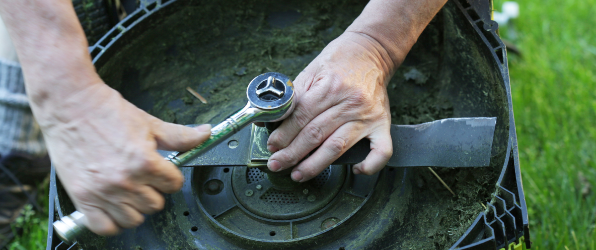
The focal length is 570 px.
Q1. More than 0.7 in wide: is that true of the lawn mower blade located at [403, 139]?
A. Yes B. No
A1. A

